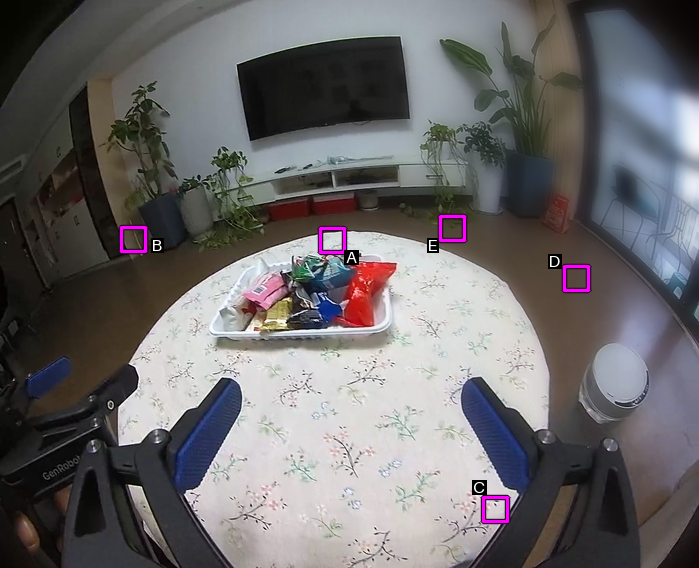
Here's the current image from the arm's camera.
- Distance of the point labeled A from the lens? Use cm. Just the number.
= 59.1
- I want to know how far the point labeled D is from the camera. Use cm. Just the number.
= 112.1
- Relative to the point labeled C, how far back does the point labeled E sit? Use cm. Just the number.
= 150.1
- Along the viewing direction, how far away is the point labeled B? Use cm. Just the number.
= 209.3
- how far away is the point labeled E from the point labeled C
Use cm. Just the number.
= 174.0
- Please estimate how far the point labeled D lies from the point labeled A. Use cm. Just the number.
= 142.6
